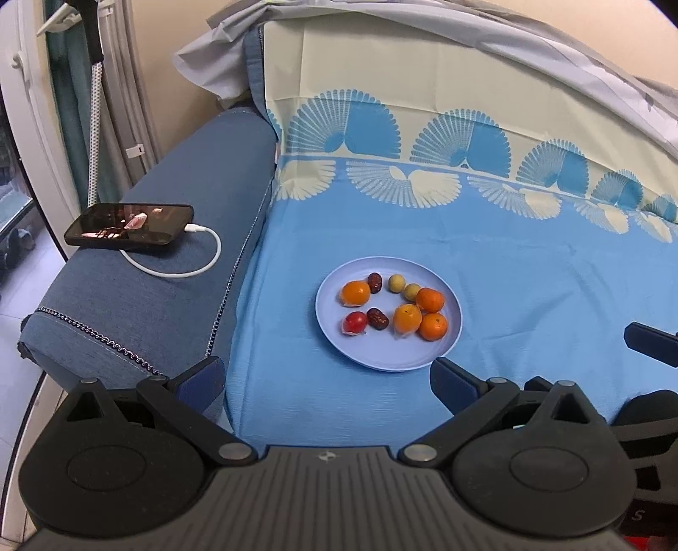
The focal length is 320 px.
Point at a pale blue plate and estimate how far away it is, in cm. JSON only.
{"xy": [382, 358], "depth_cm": 37.9}
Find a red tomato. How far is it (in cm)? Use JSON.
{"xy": [355, 322], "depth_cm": 38.7}
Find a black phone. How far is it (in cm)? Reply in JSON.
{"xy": [129, 227], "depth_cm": 29.2}
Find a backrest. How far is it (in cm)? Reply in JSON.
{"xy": [424, 85], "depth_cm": 59.7}
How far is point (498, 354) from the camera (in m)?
0.375
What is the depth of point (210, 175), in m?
0.435
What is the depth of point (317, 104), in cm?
62.5
